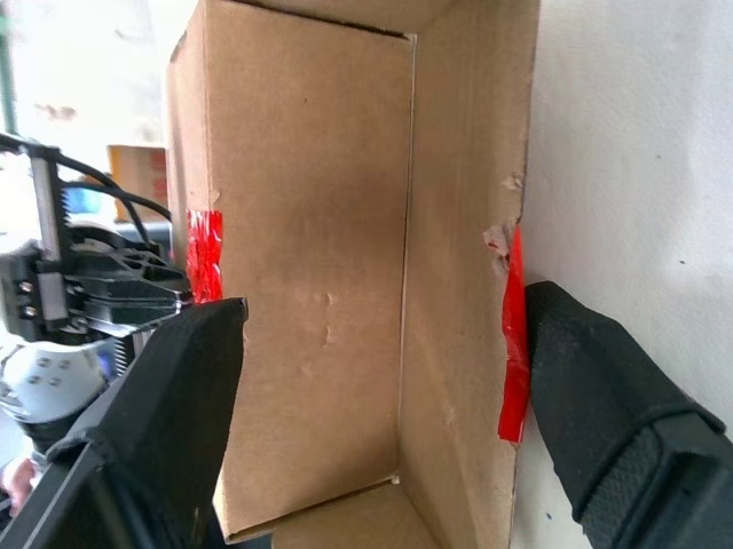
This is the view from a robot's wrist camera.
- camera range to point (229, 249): 11.9 centimetres
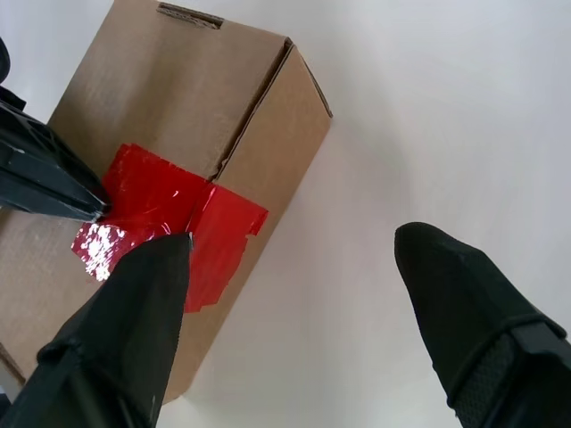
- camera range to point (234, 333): 16.3 centimetres
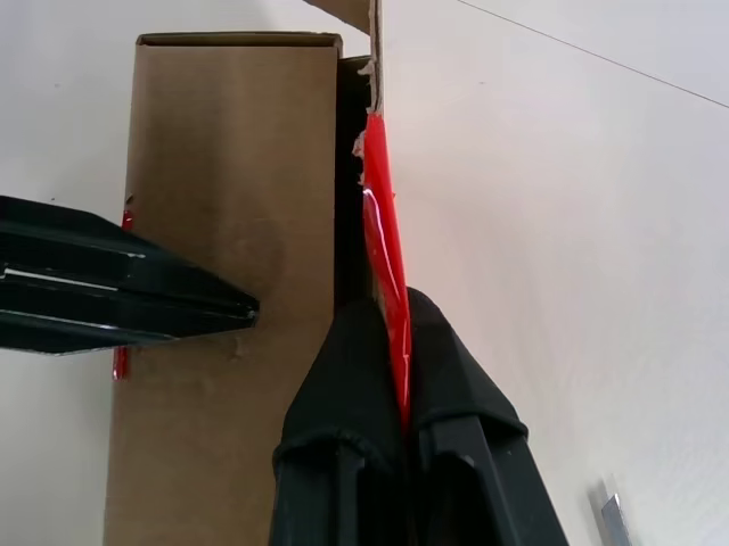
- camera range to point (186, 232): 11.9 centimetres
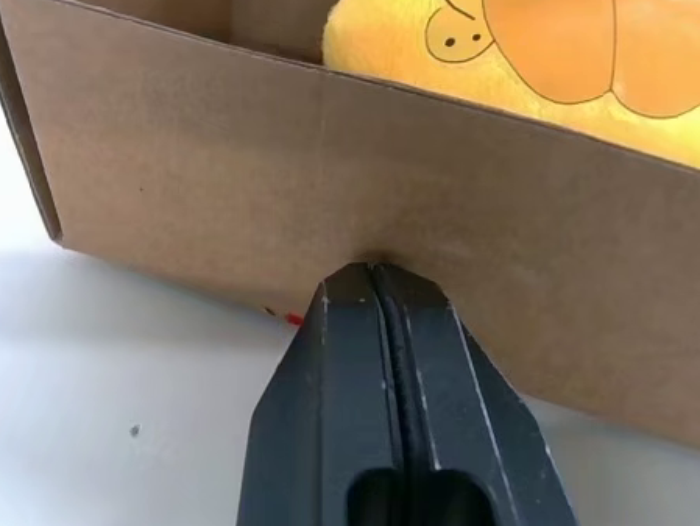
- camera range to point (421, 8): 10.8 centimetres
